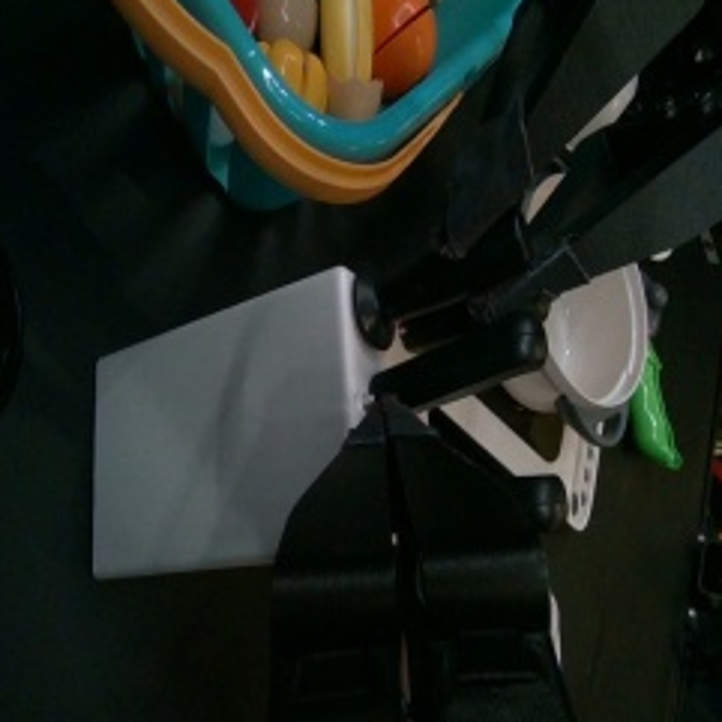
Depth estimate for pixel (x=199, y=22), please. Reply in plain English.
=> The camera sees pixel (x=199, y=22) at a depth of 7.6 in.
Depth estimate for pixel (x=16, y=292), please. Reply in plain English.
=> The camera sees pixel (x=16, y=292) at a depth of 8.6 in.
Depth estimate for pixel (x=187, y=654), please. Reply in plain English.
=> The camera sees pixel (x=187, y=654) at a depth of 9.4 in.
